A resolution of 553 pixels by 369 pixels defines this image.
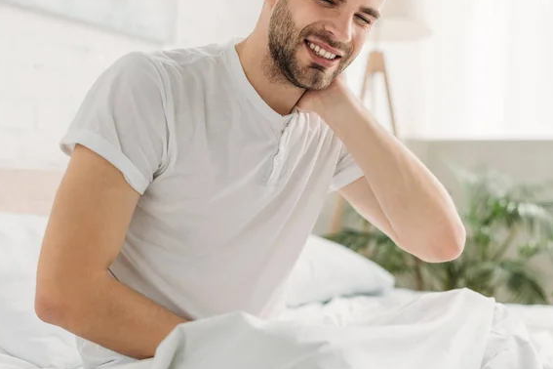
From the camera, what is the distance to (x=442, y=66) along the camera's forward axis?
3.68m

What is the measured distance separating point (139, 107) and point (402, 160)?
1.71 feet

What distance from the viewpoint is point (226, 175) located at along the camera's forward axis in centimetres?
123

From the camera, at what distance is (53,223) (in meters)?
1.02

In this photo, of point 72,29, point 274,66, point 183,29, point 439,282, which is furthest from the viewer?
point 439,282

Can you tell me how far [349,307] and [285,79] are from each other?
1052 mm

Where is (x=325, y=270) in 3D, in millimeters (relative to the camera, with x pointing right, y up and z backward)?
(153, -270, -2251)

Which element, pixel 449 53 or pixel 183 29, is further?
pixel 449 53

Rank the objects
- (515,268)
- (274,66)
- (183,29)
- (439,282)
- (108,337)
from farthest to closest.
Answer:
(439,282)
(515,268)
(183,29)
(274,66)
(108,337)

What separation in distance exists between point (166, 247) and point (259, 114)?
0.97 feet

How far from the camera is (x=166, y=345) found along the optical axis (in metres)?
0.85

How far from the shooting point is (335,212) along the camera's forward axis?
3.23 metres

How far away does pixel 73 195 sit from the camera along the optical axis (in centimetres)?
102

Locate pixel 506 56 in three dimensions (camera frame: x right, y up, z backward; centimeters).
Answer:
(111, 62, -348)

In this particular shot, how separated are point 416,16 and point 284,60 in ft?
6.23

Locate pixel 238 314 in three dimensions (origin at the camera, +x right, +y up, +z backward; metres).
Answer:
(-0.05, -0.16, -0.87)

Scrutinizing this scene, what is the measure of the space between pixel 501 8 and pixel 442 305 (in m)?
2.65

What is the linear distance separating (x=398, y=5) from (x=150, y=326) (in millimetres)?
2302

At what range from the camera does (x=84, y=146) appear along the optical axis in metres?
1.07

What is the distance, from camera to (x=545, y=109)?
3.37 m

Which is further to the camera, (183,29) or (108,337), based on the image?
(183,29)

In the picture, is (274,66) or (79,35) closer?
(274,66)

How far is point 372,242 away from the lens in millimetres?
3376
